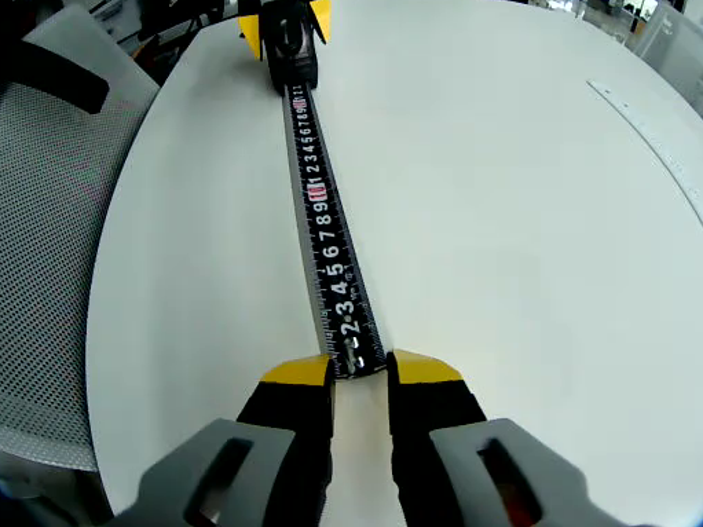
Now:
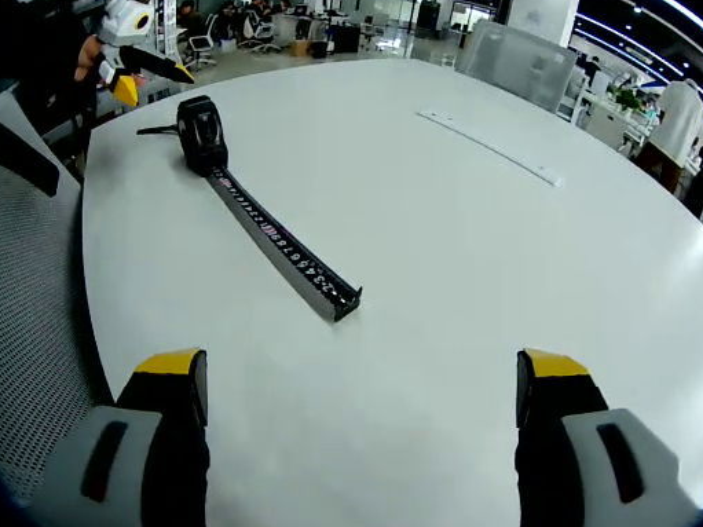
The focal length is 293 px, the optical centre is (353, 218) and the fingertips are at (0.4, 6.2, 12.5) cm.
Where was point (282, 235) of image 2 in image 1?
[329, 197]
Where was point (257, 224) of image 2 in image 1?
[303, 177]
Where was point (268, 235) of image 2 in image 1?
[308, 196]
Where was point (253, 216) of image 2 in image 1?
[307, 163]
